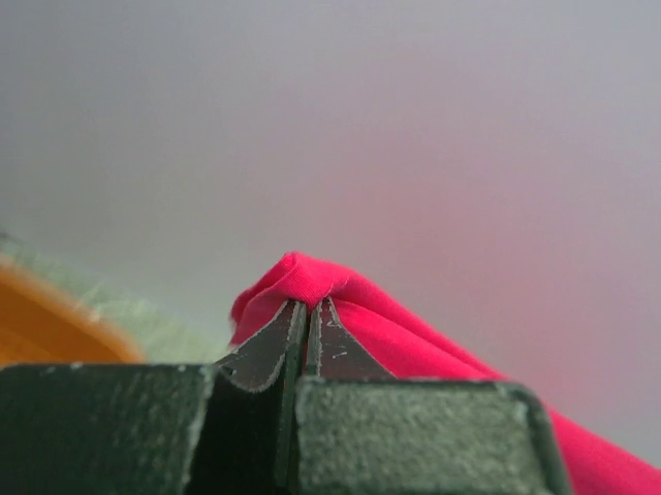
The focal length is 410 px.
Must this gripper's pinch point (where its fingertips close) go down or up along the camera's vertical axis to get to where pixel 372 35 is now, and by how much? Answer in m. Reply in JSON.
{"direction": "up", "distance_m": 0.212}

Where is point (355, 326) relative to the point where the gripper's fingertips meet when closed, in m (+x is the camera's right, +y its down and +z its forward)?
(0.017, 0.013, 0.012)

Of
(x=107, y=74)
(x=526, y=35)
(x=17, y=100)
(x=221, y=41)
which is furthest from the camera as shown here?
(x=17, y=100)

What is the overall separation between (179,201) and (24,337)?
222mm

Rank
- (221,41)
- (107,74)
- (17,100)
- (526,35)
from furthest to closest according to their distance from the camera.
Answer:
1. (17,100)
2. (107,74)
3. (221,41)
4. (526,35)

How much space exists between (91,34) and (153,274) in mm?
315

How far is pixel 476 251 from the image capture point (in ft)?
1.596

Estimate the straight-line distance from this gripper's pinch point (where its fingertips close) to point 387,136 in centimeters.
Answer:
30.6

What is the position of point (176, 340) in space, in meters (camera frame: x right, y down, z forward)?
(-0.226, 0.134, 0.595)

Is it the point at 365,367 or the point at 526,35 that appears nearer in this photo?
the point at 365,367

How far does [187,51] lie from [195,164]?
0.123 m

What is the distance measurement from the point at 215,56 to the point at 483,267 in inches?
15.14

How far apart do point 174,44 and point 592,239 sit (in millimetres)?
494

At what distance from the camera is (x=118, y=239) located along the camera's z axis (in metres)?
0.555

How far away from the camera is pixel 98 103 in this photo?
438 millimetres

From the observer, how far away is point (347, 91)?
15.49 inches

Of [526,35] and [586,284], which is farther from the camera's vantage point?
[586,284]

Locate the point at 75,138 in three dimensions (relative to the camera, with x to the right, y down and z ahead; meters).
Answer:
(-0.296, -0.131, 0.468)

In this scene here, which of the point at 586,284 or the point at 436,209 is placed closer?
the point at 436,209

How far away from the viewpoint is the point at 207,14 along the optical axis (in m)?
0.369

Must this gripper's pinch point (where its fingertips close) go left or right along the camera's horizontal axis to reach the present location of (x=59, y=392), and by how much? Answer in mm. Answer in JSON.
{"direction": "left", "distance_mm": 16}

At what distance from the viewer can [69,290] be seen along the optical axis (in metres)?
0.563

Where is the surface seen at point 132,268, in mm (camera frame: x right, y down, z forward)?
(-285, 27, 584)

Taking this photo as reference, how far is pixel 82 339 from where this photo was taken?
400mm

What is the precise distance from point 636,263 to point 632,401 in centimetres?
28.7

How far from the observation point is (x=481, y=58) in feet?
1.194

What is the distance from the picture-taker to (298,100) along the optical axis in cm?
40.5
